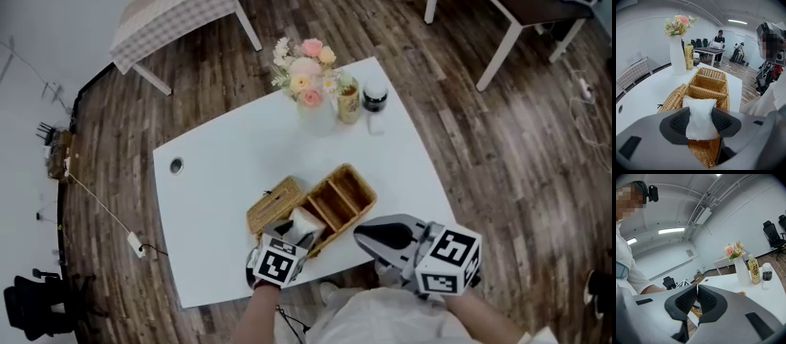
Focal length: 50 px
Depth of the surface at (702, 234) from the viewer?
3.04 meters
Need to know the nearer one: the surface at (694, 267) or the surface at (679, 270).
the surface at (679, 270)
I'd like the distance from the camera to the surface at (716, 273).
2.69 meters
Tell me how far into the scene the surface at (724, 226) sits, measured from the camera.
1.98 meters
Distance from camera to the surface at (714, 240): does it exceed 1.1 meters? (yes/no)
yes
